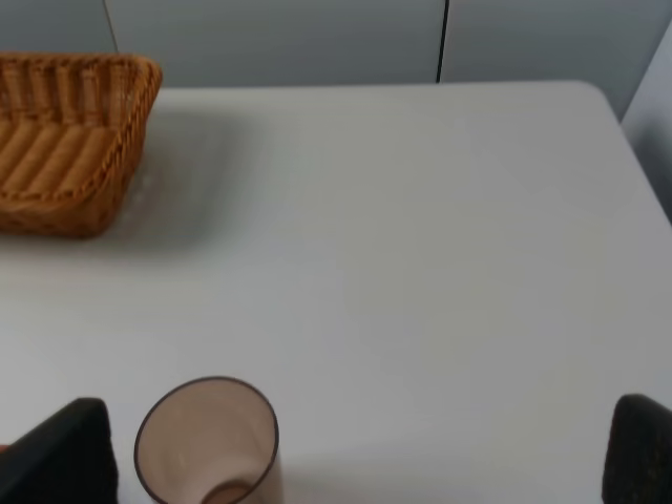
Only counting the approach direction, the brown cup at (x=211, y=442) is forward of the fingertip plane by 0.190 m.
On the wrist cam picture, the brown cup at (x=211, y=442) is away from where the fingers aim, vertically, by 0.158 m down.
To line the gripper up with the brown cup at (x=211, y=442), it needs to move 0.072 m left.
